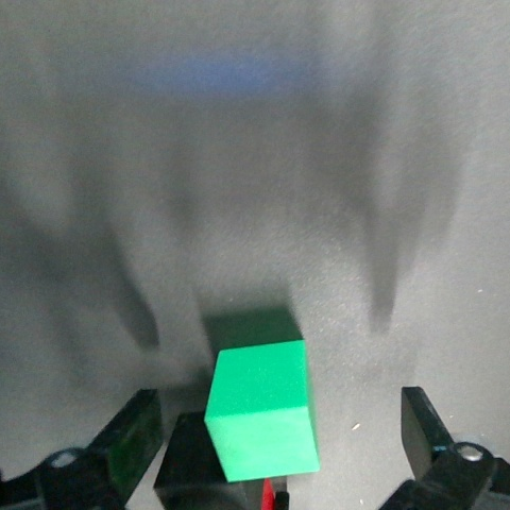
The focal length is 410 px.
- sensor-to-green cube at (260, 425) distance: 13 cm.
